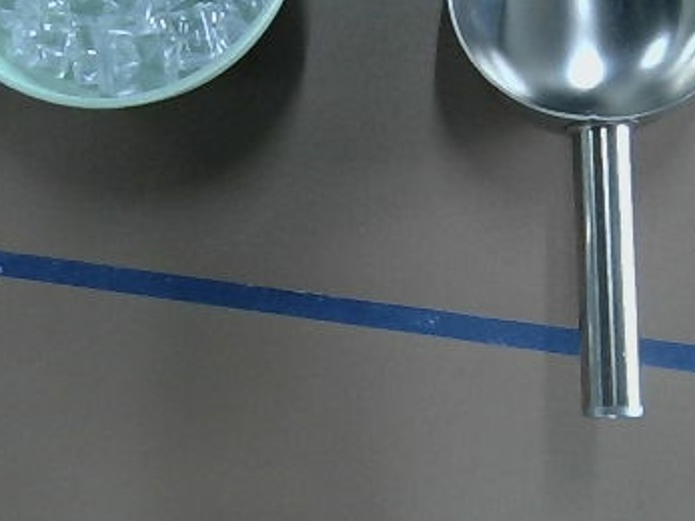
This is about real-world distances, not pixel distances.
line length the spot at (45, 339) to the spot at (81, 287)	2.5 cm.
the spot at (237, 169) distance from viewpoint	35.6 cm.
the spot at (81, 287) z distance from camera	36.2 cm.
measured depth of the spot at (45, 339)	36.3 cm.
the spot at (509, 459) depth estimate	34.6 cm.
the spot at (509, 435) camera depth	34.6 cm.
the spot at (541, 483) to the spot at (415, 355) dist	6.8 cm.
